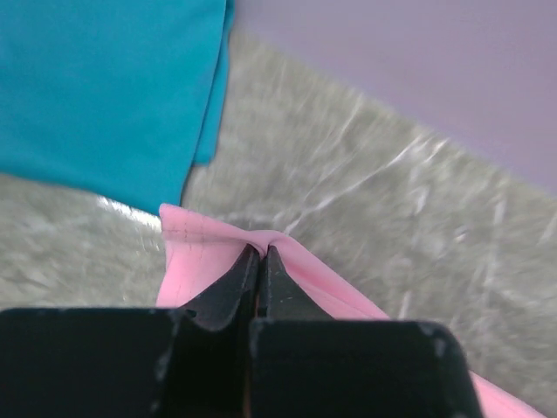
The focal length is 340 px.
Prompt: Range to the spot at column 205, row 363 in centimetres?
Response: 4.9 cm

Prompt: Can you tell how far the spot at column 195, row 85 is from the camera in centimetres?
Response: 27.9 cm

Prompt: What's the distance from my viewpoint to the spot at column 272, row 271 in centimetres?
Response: 10.8 cm

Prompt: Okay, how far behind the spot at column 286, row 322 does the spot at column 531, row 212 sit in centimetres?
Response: 35.5 cm

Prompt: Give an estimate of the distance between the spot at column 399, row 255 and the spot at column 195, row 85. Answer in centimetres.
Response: 25.0 cm

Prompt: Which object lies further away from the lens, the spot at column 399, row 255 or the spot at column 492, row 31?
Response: the spot at column 399, row 255

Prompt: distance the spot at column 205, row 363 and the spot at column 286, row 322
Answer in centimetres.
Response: 2.2 cm

